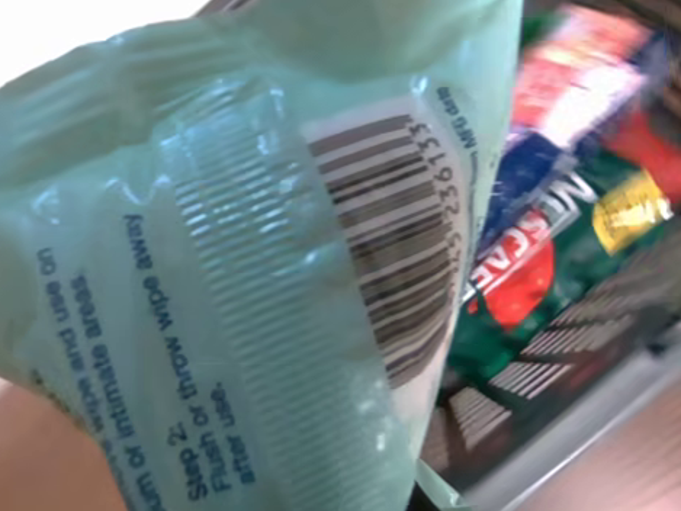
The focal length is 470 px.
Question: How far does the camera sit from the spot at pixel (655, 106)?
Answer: 430mm

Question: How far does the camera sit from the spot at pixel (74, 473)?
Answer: 522mm

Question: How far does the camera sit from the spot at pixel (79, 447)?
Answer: 530mm

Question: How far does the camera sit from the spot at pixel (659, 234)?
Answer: 368mm

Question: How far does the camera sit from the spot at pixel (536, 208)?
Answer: 351mm

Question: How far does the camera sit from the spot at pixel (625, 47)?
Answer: 331mm

